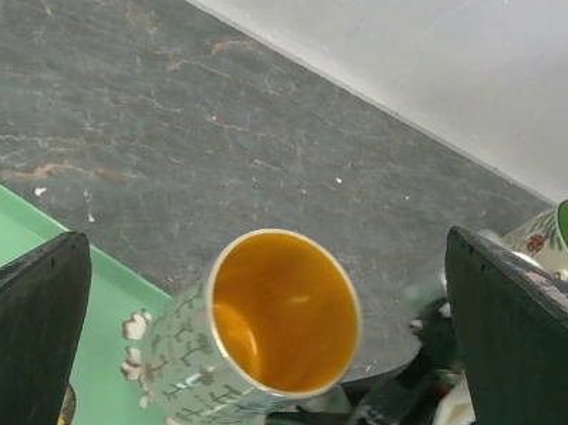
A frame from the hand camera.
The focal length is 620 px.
distance camera the orange-lined cup at pixel (282, 316)
A rough figure will do.
38 centimeters
Point (217, 161) closer than point (222, 388)?
no
Say the depth of point (33, 64). A rough figure will do.
56 centimeters
